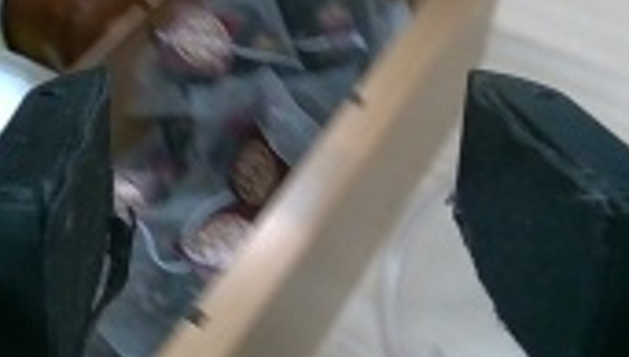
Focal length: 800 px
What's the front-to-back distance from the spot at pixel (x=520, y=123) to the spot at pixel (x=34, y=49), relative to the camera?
My estimate is 14.8 cm.
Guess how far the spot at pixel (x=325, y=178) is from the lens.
19.2 cm.
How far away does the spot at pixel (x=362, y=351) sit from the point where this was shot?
The spot at pixel (x=362, y=351) sits about 24.9 cm away.
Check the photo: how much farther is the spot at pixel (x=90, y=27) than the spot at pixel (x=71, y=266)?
The gap is 14.7 cm.
